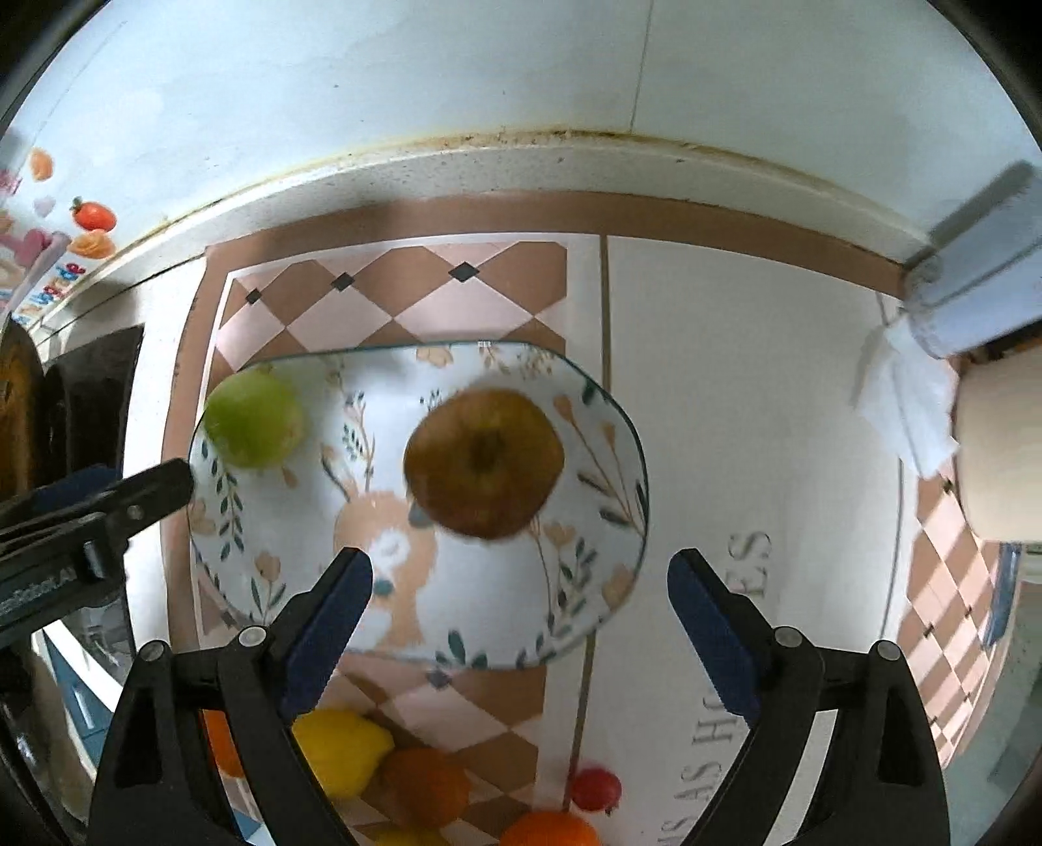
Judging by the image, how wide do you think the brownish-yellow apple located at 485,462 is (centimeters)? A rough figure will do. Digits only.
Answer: 6
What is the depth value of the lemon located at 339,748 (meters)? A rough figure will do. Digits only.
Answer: 0.15
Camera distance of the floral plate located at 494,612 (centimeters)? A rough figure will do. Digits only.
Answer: 19
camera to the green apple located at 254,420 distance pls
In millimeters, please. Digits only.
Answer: 167
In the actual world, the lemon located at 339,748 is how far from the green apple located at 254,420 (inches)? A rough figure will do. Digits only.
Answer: 7
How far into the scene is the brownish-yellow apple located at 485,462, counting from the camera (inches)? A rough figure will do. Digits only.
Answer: 6
